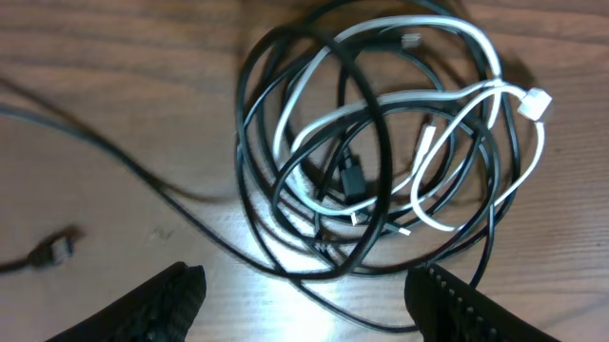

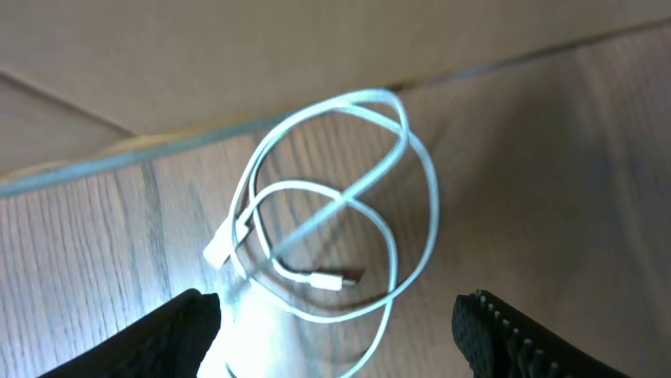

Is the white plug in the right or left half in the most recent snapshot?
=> Left
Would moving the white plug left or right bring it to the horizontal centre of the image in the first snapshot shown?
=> Left
